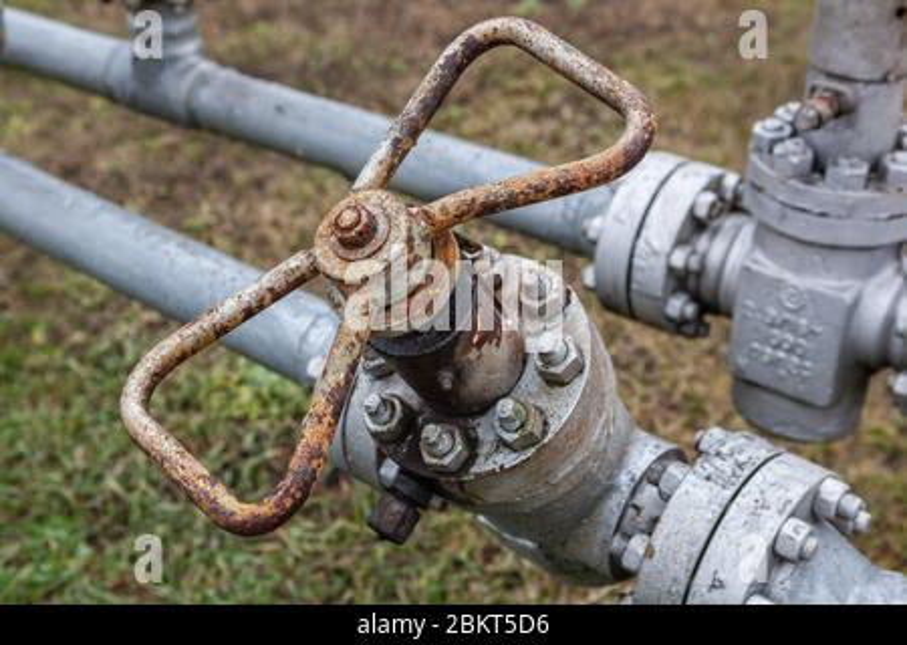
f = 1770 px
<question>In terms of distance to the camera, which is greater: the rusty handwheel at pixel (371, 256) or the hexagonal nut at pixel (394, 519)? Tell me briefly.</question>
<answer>That's the hexagonal nut.</answer>
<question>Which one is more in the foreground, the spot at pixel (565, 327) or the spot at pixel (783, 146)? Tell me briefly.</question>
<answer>The spot at pixel (565, 327) is closest.</answer>
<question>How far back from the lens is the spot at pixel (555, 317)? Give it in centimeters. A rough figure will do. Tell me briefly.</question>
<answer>118 centimeters or so.</answer>
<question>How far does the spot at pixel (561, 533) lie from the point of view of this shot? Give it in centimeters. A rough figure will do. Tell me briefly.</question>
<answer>About 126 centimeters from the camera.</answer>
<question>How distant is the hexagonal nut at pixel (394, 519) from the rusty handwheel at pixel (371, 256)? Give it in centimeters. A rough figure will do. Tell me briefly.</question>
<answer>Somewhere around 28 centimeters.</answer>
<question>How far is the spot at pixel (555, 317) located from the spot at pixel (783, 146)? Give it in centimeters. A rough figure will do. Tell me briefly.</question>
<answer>Best guess: 33 centimeters.</answer>
